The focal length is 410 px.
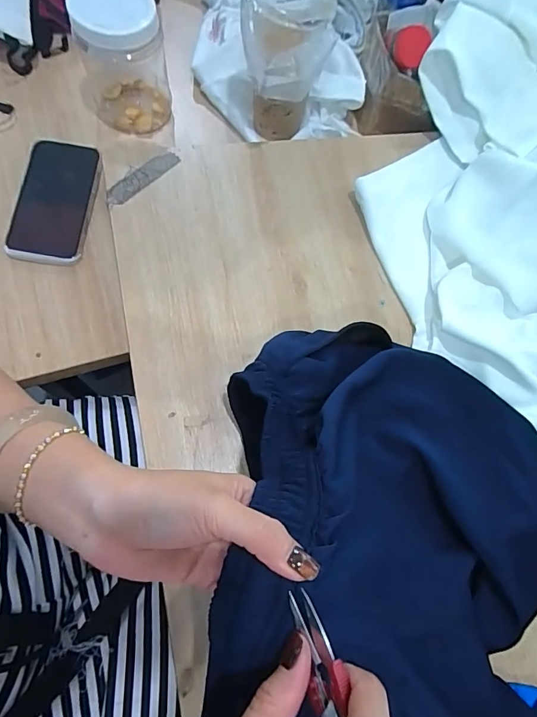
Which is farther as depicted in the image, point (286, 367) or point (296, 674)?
point (286, 367)

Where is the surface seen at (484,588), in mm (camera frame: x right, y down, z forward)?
(191, 203, 335)

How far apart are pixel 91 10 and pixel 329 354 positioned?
0.438 m

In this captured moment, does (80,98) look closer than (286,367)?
No

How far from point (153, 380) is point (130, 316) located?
0.239 ft

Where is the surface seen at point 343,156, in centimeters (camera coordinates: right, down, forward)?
(10.0, -25.6, 54.1)

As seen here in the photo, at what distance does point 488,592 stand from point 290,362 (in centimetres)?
26.7

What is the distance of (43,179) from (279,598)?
1.754 ft

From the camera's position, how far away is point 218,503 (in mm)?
210

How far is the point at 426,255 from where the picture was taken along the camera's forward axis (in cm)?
50.0

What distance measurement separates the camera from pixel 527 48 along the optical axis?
0.521 meters

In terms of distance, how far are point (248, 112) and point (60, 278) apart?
346 mm

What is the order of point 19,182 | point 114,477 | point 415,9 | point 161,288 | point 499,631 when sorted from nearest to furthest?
point 114,477 < point 499,631 < point 161,288 < point 19,182 < point 415,9

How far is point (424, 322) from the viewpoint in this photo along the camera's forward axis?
0.451m

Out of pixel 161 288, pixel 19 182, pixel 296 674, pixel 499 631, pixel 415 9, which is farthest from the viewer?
pixel 415 9

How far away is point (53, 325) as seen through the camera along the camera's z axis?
47.1 cm

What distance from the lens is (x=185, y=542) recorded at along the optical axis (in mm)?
211

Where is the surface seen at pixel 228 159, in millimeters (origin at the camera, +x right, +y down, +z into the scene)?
(-46, -238, 521)

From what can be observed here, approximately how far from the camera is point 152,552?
22.3 centimetres

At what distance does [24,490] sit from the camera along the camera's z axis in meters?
0.234

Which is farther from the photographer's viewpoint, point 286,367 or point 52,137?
point 52,137

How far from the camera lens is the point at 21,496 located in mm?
234

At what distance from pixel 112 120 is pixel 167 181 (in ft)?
0.523
